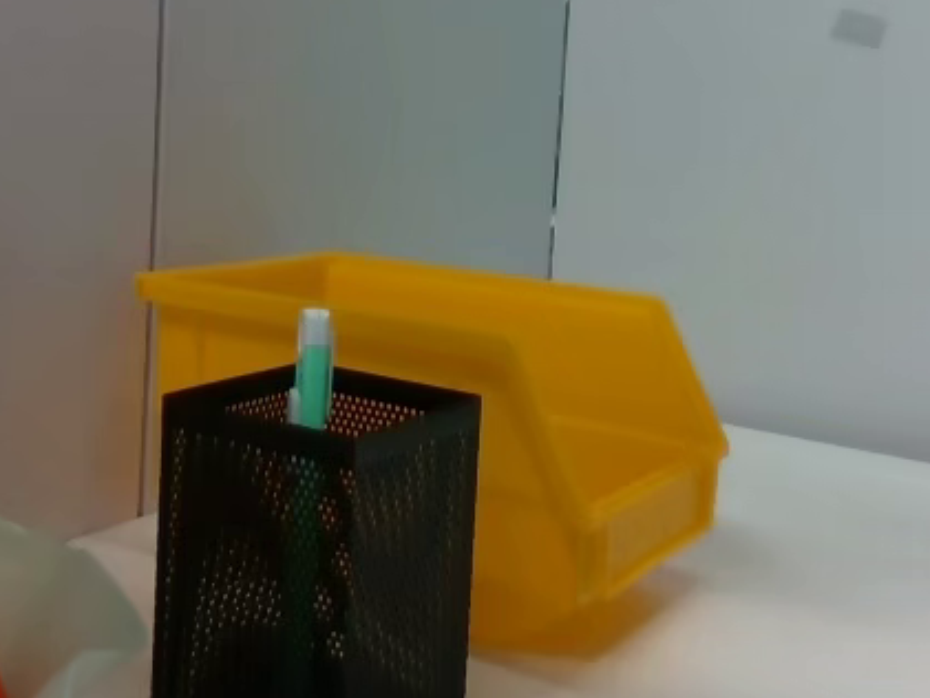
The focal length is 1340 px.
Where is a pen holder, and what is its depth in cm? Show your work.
Location: (314, 562)
Edge pixels: (160, 547), (471, 560)
Apparent size = sqrt((471 - 160)^2 + (560 - 547)^2) = 311 px
Actual size: about 9.6 cm
Depth = focal length * actual size / apparent size = 1340 * 9.6 / 311 = 41.4 cm
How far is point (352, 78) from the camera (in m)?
0.736
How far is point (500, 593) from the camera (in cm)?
49.4
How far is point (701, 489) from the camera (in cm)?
56.3
